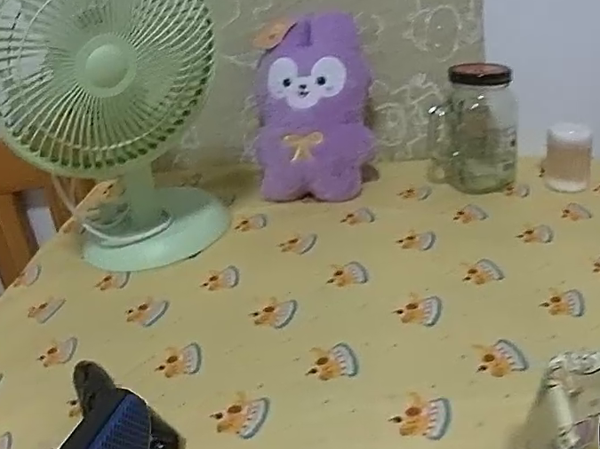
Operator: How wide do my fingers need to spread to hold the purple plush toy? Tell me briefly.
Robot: Probably around 12 cm.
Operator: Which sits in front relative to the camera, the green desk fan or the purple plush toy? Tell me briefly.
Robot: Closer: the green desk fan
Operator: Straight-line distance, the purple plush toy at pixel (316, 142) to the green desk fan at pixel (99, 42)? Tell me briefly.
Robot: Around 28 cm, point to point.
